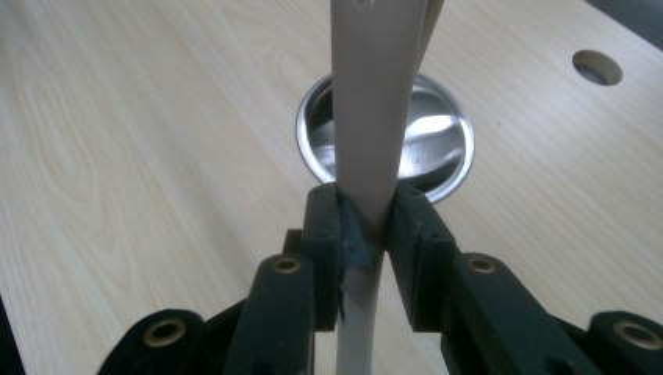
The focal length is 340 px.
### Give me the range from the camera to the spot at (238, 197). I need it in centimetres.
Around 24.7 cm.

### Give me the range from the camera to the spot at (88, 163). I need it in centimetres.
Around 25.0 cm.

### Give me the range from the camera to the spot at (526, 208). I need it in centimetres.
Around 26.1 cm.

### Give me the range from the camera to the spot at (213, 349). I need it in centimetres.
Around 6.3 cm.

### Give me the range from the camera to the handle near (372, 94). I need it in centimetres.
Around 7.3 cm.

### Give me the range from the camera to the spot at (576, 225). I need it in centimetres.
Around 25.9 cm.

